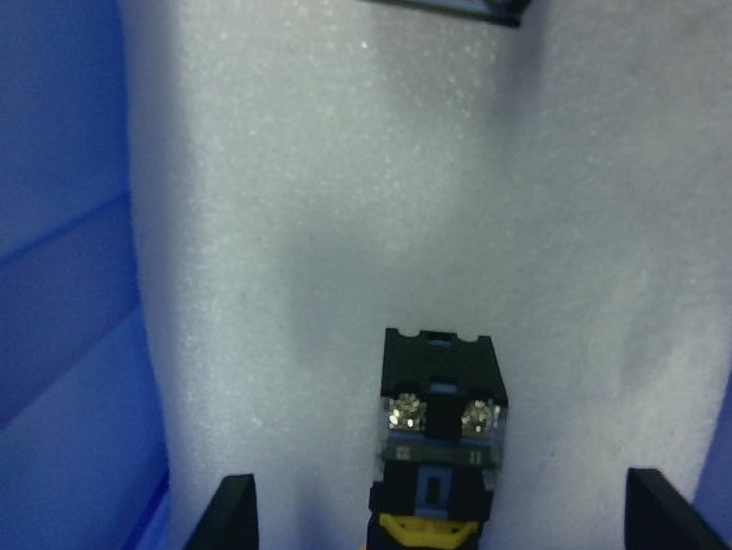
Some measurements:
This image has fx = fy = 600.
1. Pixel x=86, y=335 from pixel x=611, y=284, distance, in inches?
They're about 5.3 in apart.
2. Pixel x=654, y=413 from pixel x=279, y=145, distance, in inches?
They're about 5.1 in apart.
3. Pixel x=240, y=447 from pixel x=396, y=67, distance, in inches?
They're about 4.7 in apart.
4. Pixel x=611, y=284 closer than pixel x=240, y=447? Return a boolean.
true
